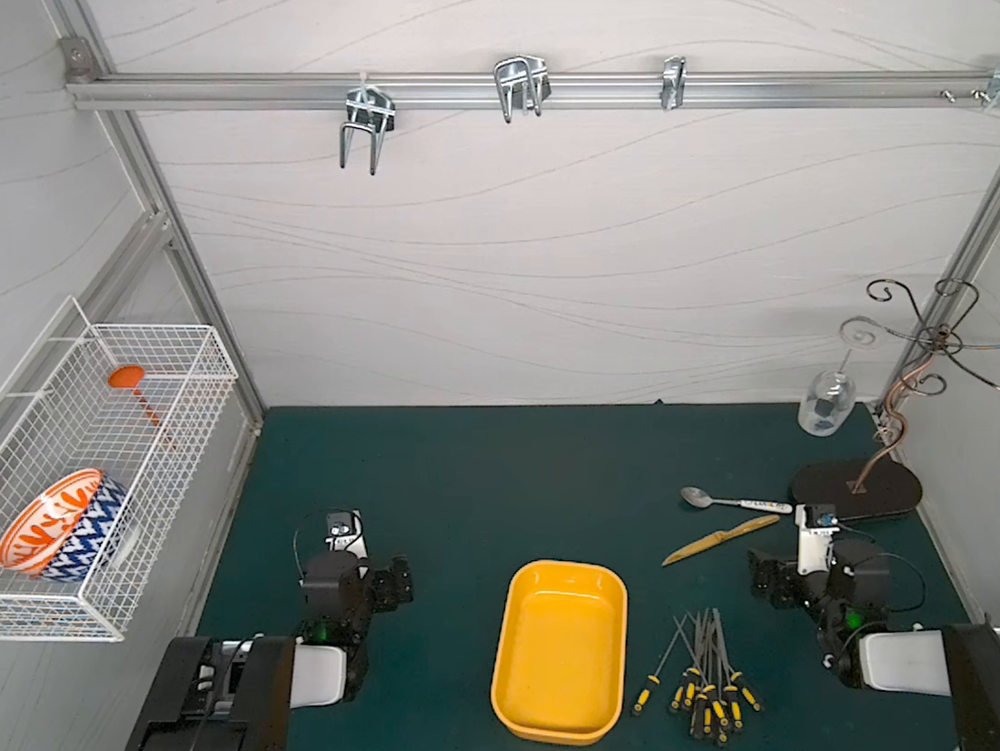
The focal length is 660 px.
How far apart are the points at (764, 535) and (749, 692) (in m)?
0.270
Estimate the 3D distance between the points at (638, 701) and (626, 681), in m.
0.057
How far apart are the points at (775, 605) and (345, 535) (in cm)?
56.9
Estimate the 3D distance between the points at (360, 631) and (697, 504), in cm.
57.6
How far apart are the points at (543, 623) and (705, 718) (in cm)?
25.1
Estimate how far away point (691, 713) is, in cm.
85.7
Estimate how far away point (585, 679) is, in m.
0.910
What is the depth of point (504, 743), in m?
0.855
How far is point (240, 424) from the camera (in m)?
1.230
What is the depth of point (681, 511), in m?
1.107
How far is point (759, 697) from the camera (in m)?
0.874
